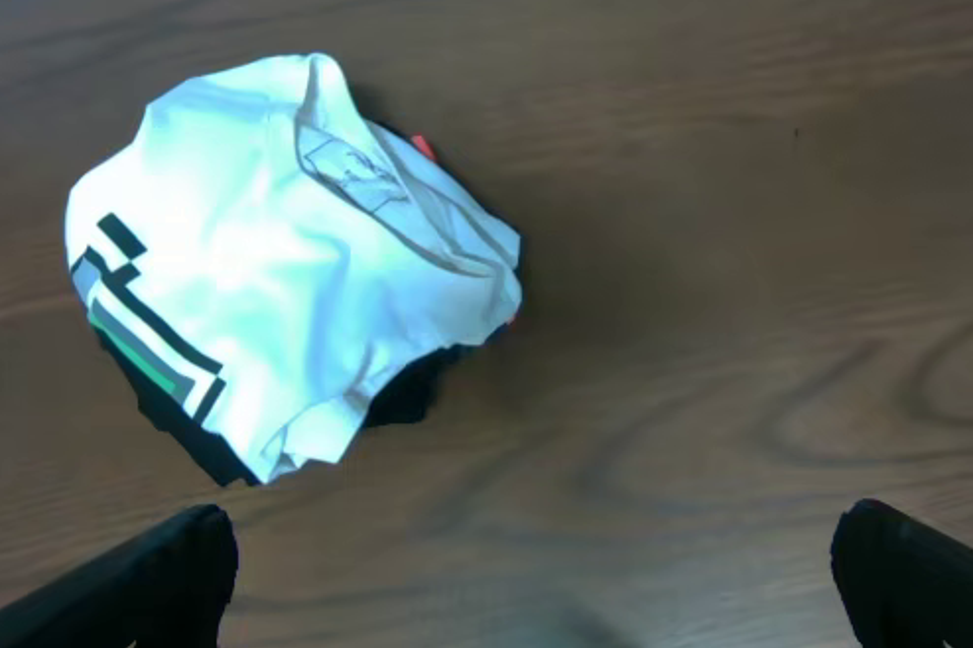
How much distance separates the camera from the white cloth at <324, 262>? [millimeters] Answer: 321
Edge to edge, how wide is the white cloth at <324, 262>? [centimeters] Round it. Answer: 18
